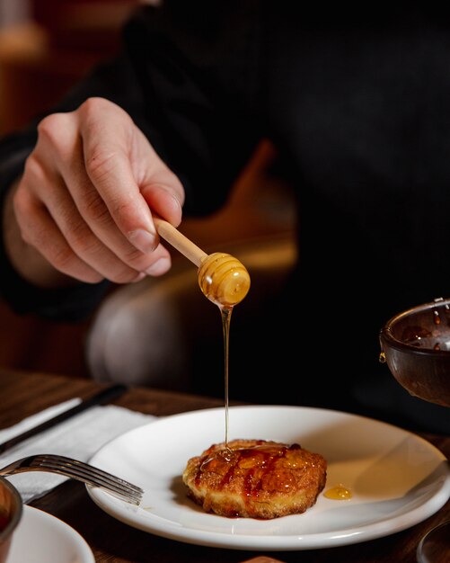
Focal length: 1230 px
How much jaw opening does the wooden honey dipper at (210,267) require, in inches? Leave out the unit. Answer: 0.9
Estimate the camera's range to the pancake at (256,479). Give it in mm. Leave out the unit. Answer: 678
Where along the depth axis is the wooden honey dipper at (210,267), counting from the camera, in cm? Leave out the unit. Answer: 68.9
